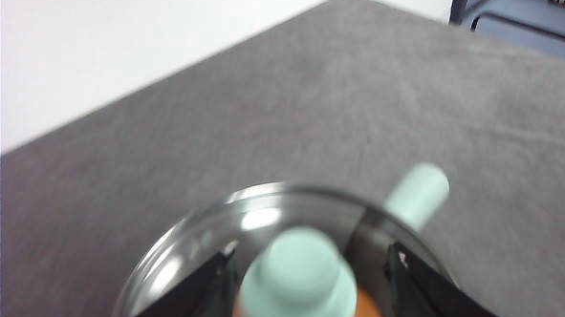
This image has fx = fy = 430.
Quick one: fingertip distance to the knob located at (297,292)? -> about 42mm
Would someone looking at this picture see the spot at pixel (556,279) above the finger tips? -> no
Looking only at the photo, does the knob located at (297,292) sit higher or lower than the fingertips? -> lower
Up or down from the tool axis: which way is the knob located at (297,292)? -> down
